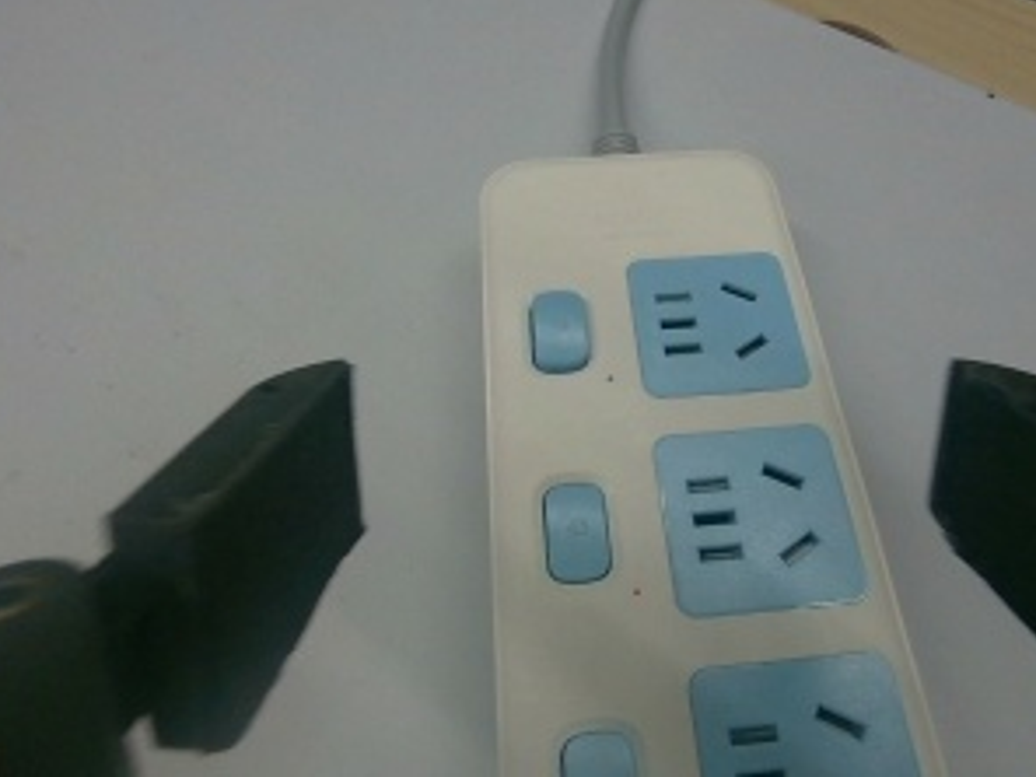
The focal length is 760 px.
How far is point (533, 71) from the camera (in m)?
0.243
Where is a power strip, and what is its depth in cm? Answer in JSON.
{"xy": [701, 652], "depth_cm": 12.6}
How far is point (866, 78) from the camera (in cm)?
24.3
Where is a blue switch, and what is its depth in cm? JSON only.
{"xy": [579, 544], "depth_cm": 13.5}
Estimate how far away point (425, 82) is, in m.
0.240
